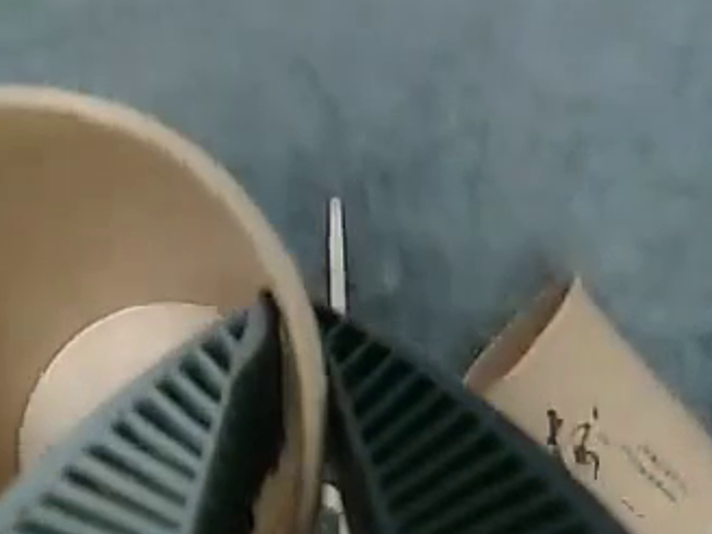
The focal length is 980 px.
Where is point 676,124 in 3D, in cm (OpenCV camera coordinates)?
(15.2, -6.8, 45.9)

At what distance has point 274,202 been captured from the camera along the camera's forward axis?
40.8 cm

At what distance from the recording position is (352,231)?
40.7 centimetres

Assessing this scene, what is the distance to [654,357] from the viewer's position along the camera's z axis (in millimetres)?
400

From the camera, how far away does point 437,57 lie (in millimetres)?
457

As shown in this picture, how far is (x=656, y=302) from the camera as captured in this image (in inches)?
16.21

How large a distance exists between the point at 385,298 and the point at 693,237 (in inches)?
5.69

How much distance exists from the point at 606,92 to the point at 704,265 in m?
0.097

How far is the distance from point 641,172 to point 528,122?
0.184 ft

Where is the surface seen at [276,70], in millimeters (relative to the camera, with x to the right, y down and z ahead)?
(-36, -89, 440)

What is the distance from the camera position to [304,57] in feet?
1.463

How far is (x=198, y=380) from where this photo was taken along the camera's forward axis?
0.391 ft

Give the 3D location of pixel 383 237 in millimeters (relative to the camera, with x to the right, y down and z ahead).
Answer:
(11, -12, 408)

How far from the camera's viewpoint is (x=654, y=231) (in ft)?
1.407

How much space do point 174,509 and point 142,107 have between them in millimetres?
344

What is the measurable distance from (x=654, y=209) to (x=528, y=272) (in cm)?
7.1

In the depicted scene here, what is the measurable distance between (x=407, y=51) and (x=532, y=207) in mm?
98

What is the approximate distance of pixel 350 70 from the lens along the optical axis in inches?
17.57
